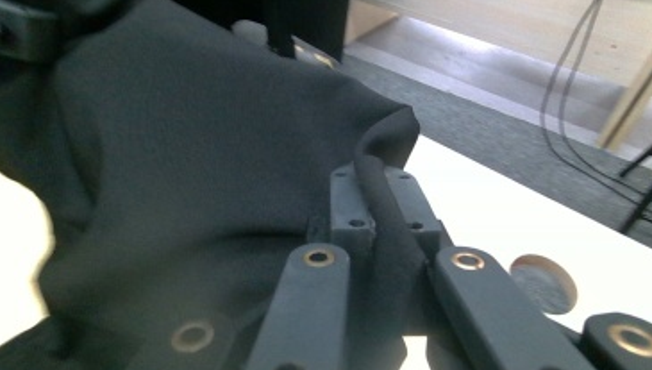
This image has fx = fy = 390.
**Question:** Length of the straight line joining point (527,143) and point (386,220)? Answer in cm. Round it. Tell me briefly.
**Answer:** Point (386,220) lies at a distance from point (527,143) of about 145 centimetres.

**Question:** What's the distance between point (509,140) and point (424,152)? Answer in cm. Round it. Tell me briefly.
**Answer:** Straight-line distance, point (509,140) to point (424,152): 113 centimetres.

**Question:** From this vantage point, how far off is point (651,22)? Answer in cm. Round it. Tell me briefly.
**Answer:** The z-distance from the camera to point (651,22) is 104 centimetres.

